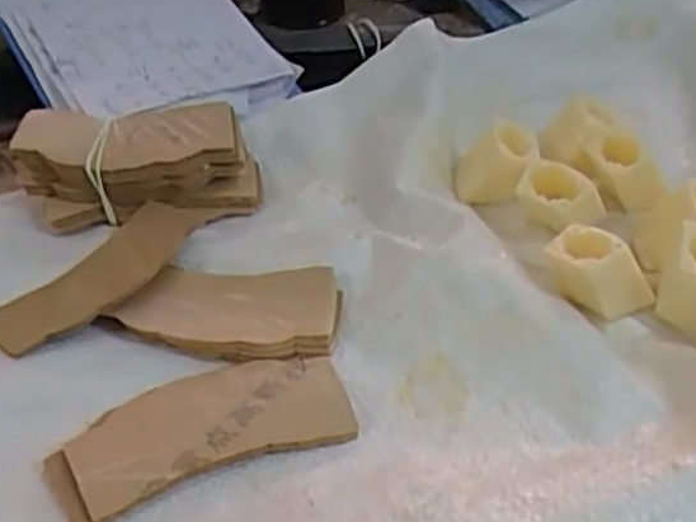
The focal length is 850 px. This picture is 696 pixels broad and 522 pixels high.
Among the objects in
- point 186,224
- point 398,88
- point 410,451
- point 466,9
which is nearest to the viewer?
point 410,451

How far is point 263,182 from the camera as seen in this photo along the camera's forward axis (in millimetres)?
484

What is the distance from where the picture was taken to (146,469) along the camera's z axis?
32.3 centimetres

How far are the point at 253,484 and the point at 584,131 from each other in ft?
0.959

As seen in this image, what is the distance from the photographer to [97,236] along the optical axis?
436 mm

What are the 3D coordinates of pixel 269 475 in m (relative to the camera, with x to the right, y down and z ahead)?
(-0.031, 0.085, 0.336)

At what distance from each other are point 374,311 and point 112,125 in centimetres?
17.7

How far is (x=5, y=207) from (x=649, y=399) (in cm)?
33.9

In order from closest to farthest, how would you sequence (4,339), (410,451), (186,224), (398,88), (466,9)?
(410,451)
(4,339)
(186,224)
(398,88)
(466,9)

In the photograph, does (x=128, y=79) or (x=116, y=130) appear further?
(x=128, y=79)

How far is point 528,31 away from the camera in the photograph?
0.634 metres

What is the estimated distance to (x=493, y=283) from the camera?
390 mm

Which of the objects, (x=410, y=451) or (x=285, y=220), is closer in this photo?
(x=410, y=451)

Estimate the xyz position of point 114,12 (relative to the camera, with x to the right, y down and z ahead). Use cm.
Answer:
(-15.5, -16.5, 56.2)

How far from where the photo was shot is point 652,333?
396mm

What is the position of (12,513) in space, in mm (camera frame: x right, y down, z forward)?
(-127, 96, 319)

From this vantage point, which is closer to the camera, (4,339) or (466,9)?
(4,339)

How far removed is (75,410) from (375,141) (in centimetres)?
23.0

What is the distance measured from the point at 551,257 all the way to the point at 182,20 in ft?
1.010

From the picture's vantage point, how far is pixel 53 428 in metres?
0.346

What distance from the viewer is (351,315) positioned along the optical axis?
0.400 m

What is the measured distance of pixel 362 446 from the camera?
346 millimetres

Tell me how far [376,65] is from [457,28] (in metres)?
0.128
